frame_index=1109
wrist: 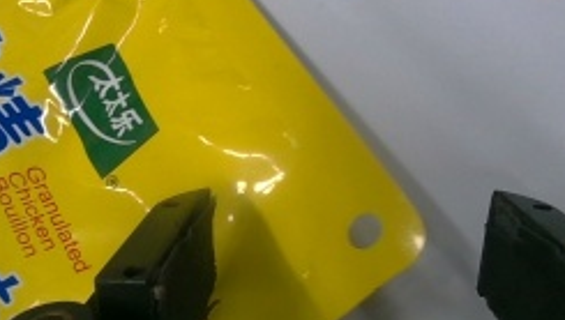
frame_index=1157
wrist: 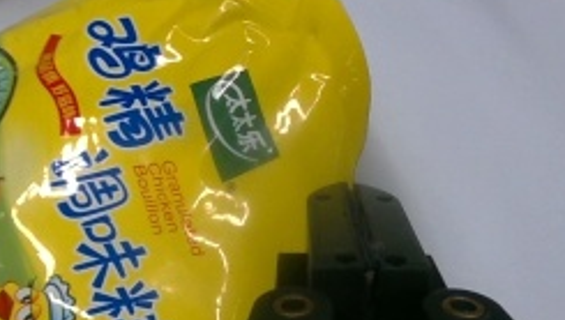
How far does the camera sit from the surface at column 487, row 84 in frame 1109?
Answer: The depth is 5.1 in.
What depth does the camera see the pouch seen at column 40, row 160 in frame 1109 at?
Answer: 4.8 in, roughly.
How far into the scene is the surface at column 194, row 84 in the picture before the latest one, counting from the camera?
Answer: Estimated at 5.0 in.
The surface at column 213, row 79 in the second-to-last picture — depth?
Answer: About 5.0 in from the camera.
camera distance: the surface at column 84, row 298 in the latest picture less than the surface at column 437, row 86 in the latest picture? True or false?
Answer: true
